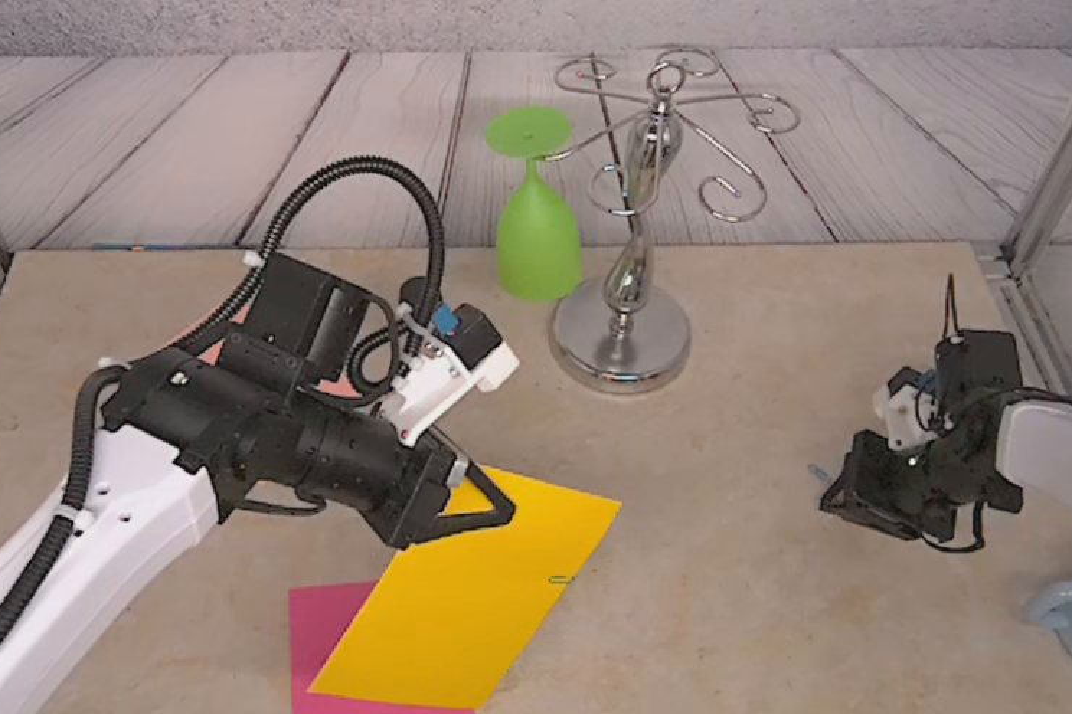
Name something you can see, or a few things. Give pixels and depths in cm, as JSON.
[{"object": "silver metal hanger stand", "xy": [682, 94], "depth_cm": 92.5}, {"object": "green plastic wine glass", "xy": [538, 259], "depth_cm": 101.6}]
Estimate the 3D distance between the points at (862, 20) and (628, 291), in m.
0.344
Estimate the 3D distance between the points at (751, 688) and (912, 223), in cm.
61.5
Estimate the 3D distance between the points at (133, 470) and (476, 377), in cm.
22.7
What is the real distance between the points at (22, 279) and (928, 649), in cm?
99.6
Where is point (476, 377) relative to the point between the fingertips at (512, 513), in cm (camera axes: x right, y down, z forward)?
-2.5, -9.1, -5.1
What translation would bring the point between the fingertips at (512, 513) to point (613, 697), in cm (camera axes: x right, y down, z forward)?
9.5, 18.4, 18.7
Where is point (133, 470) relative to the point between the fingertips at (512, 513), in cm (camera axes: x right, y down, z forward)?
-19.1, -5.4, -20.1
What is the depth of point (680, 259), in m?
1.245
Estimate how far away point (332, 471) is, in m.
0.631
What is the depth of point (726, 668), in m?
0.923
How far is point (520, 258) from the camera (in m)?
1.017
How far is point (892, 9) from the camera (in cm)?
104.7
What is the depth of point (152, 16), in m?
1.053
